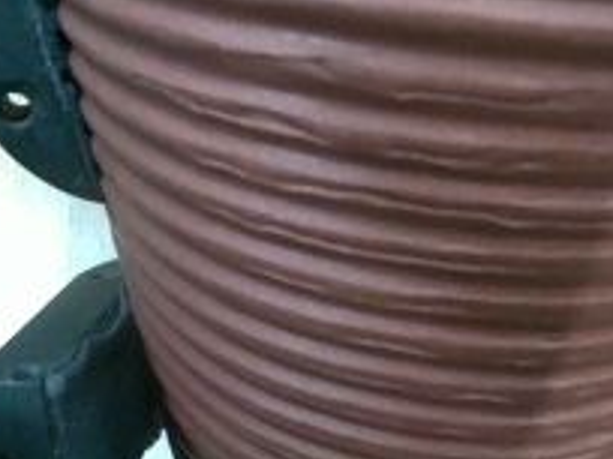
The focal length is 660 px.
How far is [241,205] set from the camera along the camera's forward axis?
49mm

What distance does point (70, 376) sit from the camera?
0.066 m

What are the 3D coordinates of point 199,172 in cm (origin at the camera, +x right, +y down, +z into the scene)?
(-0.8, -0.4, 5.0)

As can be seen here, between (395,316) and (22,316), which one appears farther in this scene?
(22,316)

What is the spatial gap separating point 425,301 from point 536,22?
21 mm

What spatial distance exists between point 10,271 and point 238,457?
152 mm

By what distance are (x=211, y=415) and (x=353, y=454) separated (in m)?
0.015

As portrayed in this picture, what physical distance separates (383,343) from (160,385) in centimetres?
3.4

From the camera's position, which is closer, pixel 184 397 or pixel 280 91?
pixel 280 91

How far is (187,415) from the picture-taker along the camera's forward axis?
0.225 ft

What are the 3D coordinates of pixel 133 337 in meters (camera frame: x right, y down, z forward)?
(-0.020, 0.013, 0.078)

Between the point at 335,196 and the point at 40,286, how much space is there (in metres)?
0.164

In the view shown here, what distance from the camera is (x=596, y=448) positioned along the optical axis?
0.191 ft

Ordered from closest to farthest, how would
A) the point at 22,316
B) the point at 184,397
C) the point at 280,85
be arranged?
the point at 280,85, the point at 184,397, the point at 22,316

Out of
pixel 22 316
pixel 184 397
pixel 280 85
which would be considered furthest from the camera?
pixel 22 316

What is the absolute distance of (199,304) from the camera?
0.057m

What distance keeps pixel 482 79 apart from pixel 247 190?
0.018 meters

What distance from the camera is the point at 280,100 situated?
0.144 feet

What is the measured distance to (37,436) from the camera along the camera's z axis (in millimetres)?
65

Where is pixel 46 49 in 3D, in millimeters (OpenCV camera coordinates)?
(-26, -18, 69)

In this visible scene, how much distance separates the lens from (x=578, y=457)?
0.190ft

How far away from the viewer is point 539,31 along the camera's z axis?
1.52 inches
